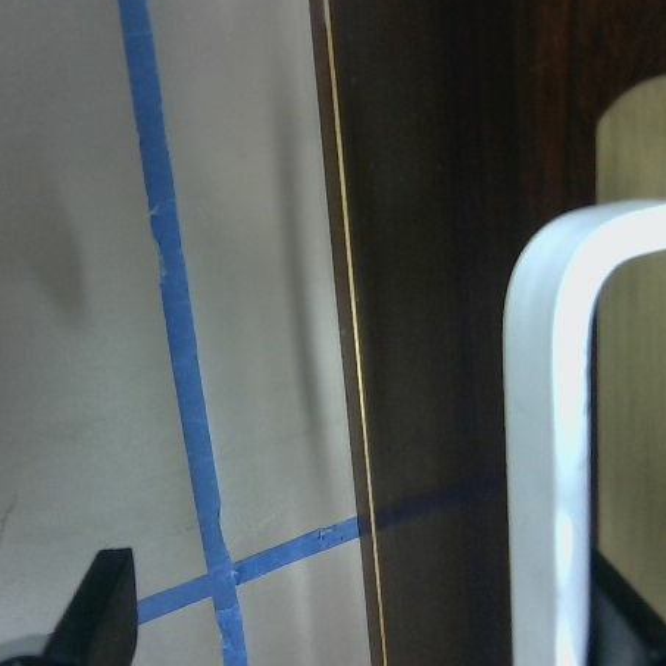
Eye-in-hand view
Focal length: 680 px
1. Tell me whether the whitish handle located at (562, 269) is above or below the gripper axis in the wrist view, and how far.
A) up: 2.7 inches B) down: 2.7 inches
A
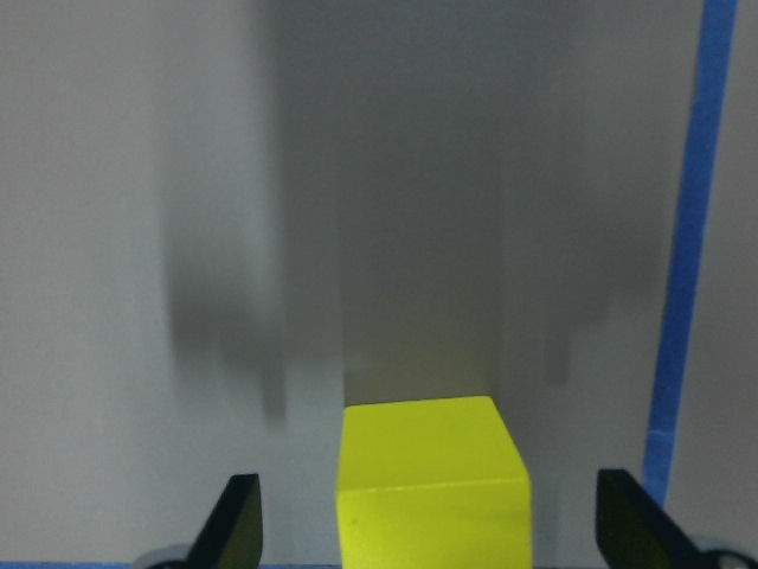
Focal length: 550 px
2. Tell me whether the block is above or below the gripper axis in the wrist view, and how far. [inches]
up: 0.4 inches
